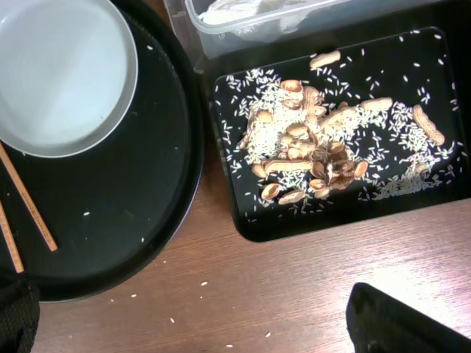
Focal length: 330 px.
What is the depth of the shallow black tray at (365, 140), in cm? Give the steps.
Actual size ~ 20.1 cm
Edges: (341, 27), (381, 215)
Size in the image = sqrt((381 - 341)**2 + (215 - 27)**2) = 192 px
Distance = focal length * actual size / size in the image = 330 * 20.1 / 192 = 34.5 cm
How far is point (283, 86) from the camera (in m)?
0.346
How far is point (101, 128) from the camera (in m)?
0.356
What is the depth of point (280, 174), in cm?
35.1
